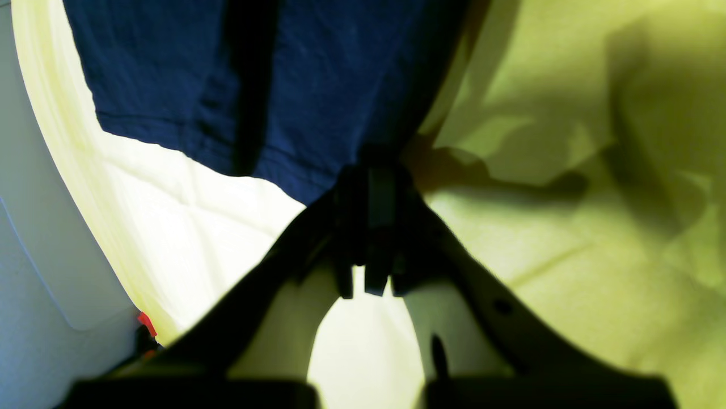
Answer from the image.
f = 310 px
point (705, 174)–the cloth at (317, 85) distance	0.128 metres
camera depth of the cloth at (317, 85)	0.130 metres
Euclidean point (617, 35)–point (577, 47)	0.009 metres
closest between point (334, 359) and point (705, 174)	Point (705, 174)
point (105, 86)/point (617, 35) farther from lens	Point (105, 86)
